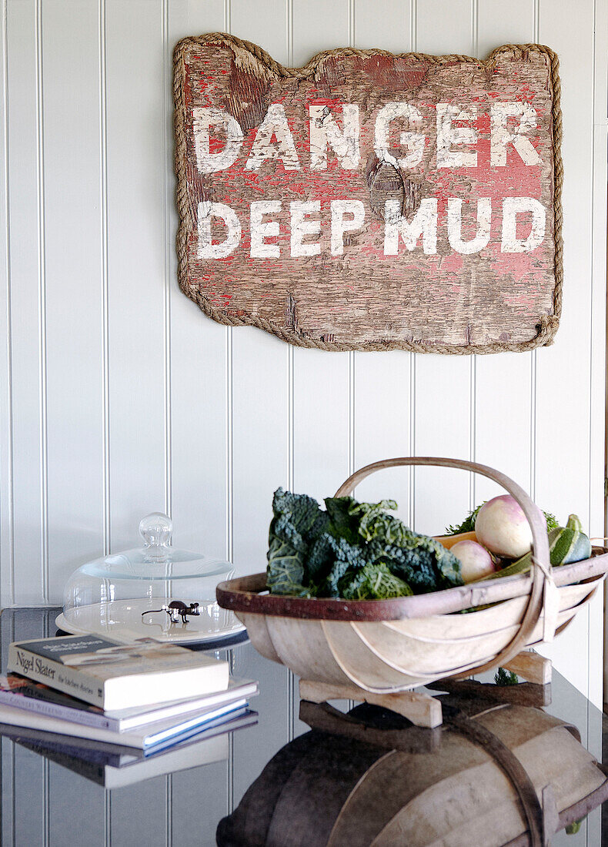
The weathered wood plank near x=372, y=196 and the basket stand near x=466, y=688 differ in depth, and the closer of them is the basket stand.
Of the spot at pixel x=217, y=698 and the white plate near x=148, y=624, the one in front from the camera's view is the spot at pixel x=217, y=698.
In this image, the depth of the nigel slater book near x=117, y=669 is roughly 1.3 metres.
